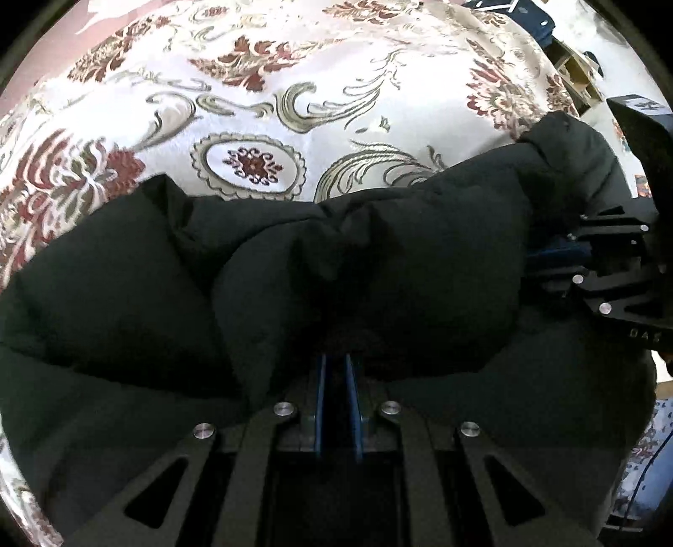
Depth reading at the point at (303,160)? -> 16.5 cm
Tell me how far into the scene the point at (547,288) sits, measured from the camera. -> 10.3 cm
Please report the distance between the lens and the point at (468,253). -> 9.9 cm
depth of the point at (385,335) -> 10.7 cm
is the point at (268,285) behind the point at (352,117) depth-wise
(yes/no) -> no
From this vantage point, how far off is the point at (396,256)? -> 10.2 cm
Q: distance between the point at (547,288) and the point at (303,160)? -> 17.3 cm
